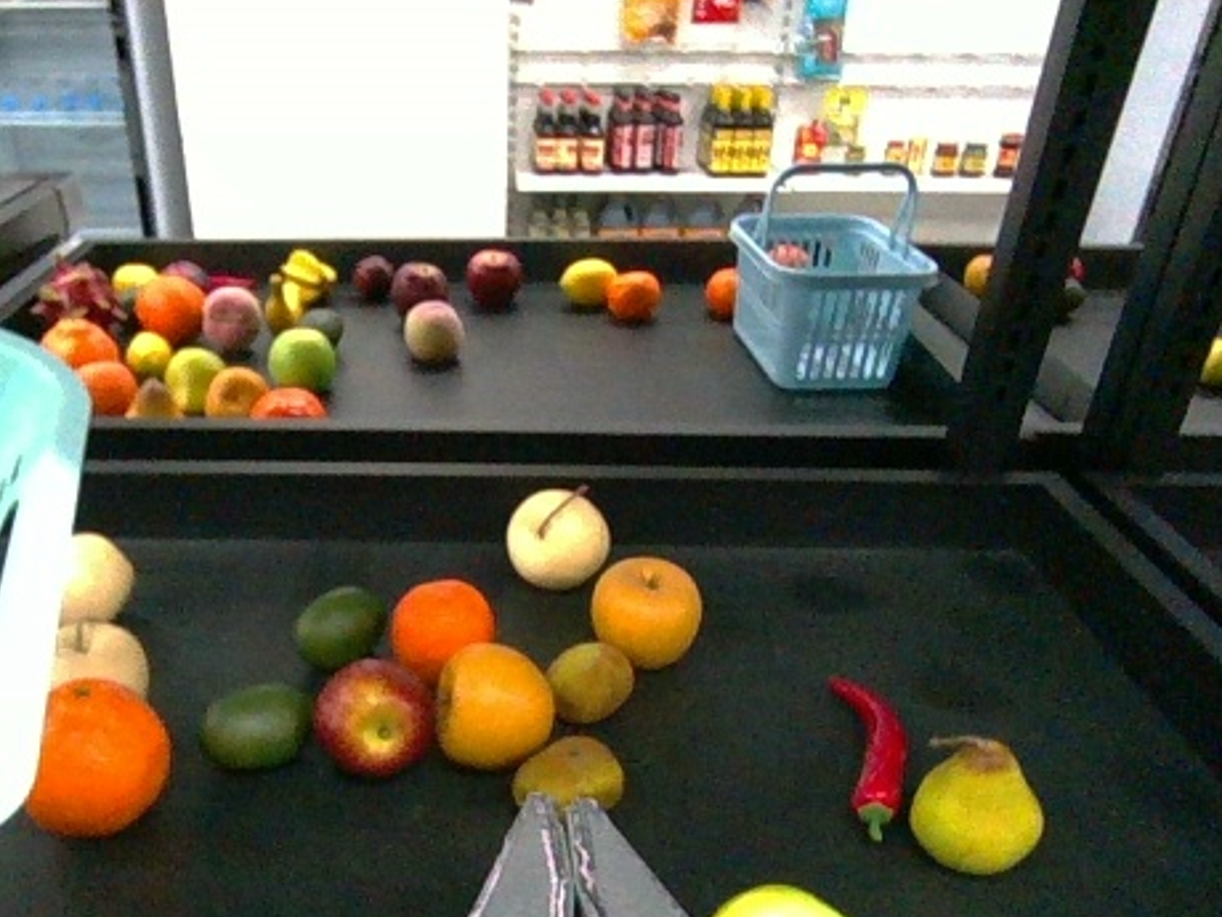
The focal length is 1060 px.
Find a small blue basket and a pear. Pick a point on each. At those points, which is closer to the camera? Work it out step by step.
Small blue basket: pixel (835, 296), depth ≈ 128.9 cm
Pear: pixel (976, 809), depth ≈ 62.6 cm
Compare the depths: 62.6 < 128.9
Answer: pear
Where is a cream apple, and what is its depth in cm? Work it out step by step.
Location: (559, 540)
Edges: (505, 544), (608, 537)
Apparent span = √((608 - 505)² + (544 - 537)²) = 103 px
Physical span ≈ 9.0 cm
Distance = focal length × physical span / apparent span = 1060 × 9.0 / 103 = 92.6 cm
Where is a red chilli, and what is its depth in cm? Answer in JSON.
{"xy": [877, 753], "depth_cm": 71.4}
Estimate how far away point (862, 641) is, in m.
0.857
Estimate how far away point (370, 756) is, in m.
0.695
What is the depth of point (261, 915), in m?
0.624
